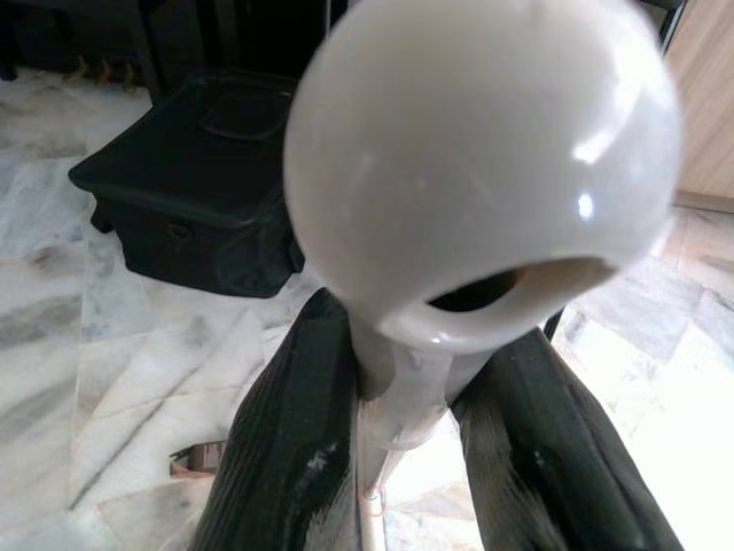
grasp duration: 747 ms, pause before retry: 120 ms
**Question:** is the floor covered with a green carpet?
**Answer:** no, it's pale marble-look tile.

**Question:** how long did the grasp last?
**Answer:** 747 ms

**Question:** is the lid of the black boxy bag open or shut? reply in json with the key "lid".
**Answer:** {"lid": "shut"}

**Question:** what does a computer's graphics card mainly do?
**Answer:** it processes and renders the images shown on the screen.

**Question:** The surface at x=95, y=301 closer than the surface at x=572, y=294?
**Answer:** no

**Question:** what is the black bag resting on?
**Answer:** the black bag is resting on the marble-look floor.

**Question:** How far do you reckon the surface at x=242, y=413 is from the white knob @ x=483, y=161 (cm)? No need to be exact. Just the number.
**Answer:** 5

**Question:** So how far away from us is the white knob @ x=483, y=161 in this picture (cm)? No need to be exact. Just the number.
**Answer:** 6

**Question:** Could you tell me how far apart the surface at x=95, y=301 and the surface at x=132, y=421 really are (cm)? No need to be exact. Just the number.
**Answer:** 29

